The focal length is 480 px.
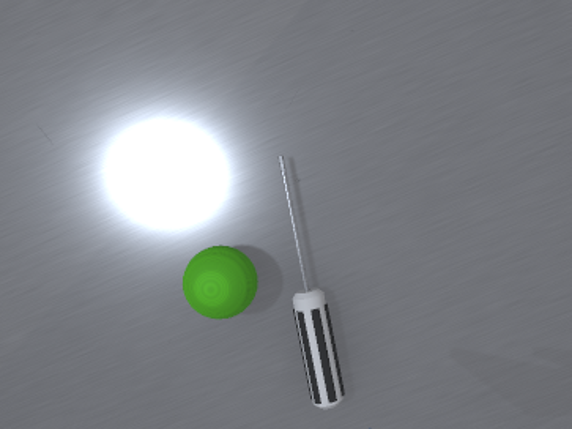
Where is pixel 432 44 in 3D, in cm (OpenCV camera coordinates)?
(8.8, -10.0, 28.3)

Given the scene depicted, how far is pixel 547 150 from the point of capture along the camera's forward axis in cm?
27.7

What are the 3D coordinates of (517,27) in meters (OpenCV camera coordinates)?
(0.137, -0.110, 0.276)

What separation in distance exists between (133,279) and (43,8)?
171 mm

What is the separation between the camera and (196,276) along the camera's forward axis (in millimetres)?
267

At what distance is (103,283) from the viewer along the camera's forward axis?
31.7 centimetres

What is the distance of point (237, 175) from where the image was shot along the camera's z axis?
0.993ft

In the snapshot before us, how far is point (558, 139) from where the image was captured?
0.276 metres

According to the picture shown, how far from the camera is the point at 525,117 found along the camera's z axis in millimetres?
278

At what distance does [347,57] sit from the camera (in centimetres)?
29.0

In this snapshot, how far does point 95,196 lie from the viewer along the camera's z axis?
31.5 cm
